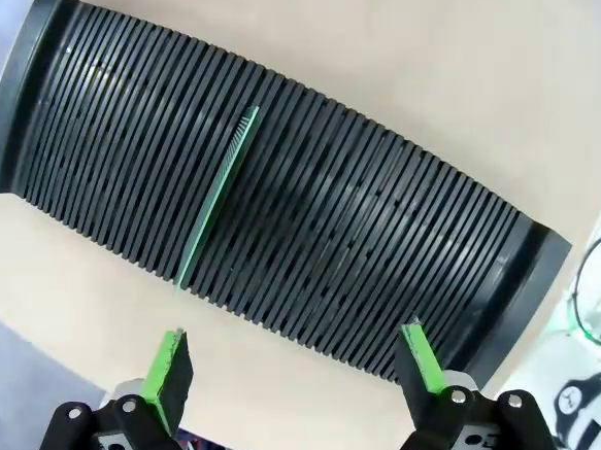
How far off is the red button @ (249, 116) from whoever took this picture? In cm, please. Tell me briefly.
I can't spot any red button.
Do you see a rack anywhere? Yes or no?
yes
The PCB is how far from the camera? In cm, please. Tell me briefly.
The estimated depth of the PCB from the camera is 26.1cm.
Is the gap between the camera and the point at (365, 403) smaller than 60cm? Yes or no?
yes
